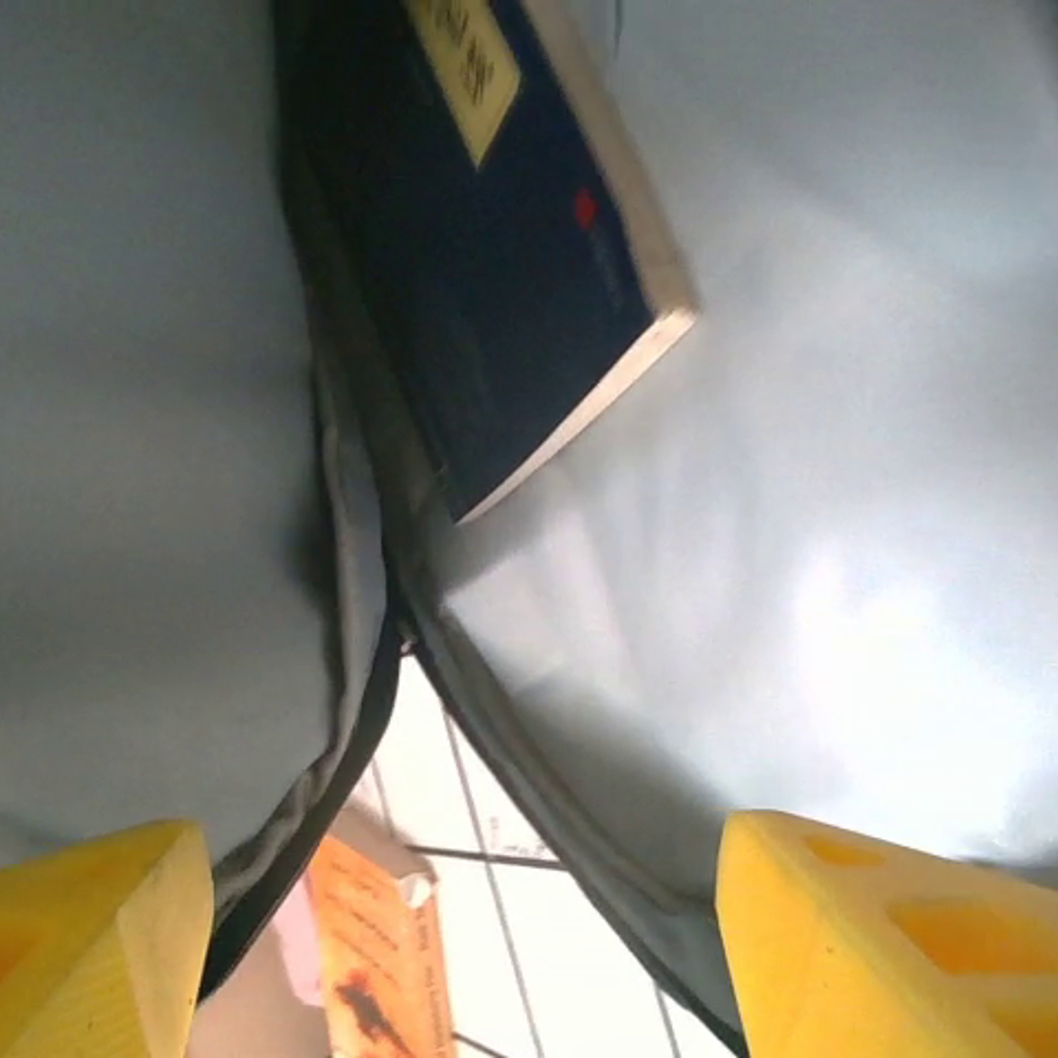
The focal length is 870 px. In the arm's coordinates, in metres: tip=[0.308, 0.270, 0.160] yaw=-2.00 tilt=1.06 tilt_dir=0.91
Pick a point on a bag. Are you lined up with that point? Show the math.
Bag: at (87, 494)
Going straight down, the gripper lands at: (953, 672)
Gap right in the picture ≈ -0.120 m
Gap up in the picture ≈ 0.022 m
Picture right, in the arm's axes = (cos(yaw), sin(yaw)) = (cos(-2.00), sin(-2.00)) = (-0.416, -0.909)
Picture up, in the arm's axes = (-sin(yaw), cos(yaw)) = (0.909, -0.416)
Move = gap right × picture right + gap up × picture up = -0.120 × (-0.416, -0.909) + 0.022 × (0.909, -0.416) = (0.070, 0.100) m
Goal = tip + move = (0.308, 0.270) + (0.070, 0.100) = (0.378, 0.370) m
Length of the move = √(0.070² + 0.100²) = 0.122 m
Lined up (within 0.02 m)? 0.122 ≥ 0.02, so no
